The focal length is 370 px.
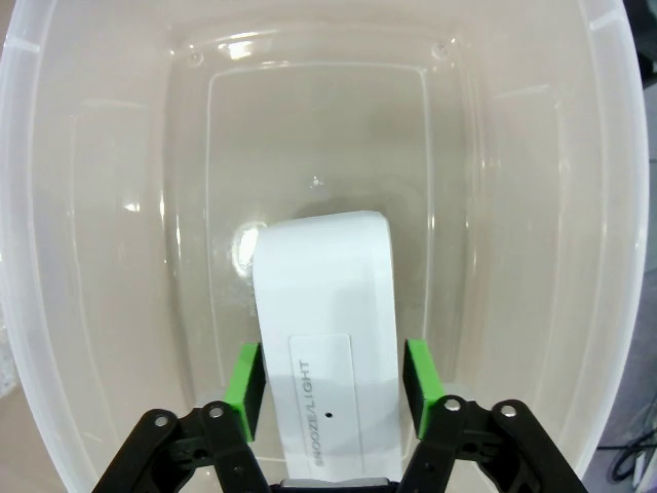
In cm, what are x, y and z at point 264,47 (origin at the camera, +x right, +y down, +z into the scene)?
(-3.4, -10.8, 17.5)

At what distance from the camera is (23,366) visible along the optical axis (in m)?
0.100

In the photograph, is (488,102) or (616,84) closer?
(616,84)

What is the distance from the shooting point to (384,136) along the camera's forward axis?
0.594ft

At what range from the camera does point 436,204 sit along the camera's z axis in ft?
0.605

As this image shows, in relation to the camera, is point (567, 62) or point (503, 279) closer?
point (567, 62)

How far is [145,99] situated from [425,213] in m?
0.155

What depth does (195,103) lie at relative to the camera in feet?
0.597

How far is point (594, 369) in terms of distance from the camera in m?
0.097

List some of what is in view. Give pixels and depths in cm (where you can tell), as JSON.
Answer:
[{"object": "clear plastic tub", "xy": [62, 258]}, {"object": "bare white unwrapped clock", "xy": [323, 309], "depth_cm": 12.0}]

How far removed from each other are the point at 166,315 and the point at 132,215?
0.205 ft

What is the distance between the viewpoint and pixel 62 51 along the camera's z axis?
10.1 centimetres

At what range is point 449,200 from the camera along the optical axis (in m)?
0.184

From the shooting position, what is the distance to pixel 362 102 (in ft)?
0.586

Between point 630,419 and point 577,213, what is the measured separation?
1877 millimetres

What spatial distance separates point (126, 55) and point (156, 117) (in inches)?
1.59

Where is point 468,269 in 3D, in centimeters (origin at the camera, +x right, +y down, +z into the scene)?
(7.4, 0.8, 18.8)

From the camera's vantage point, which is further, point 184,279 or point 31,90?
point 184,279
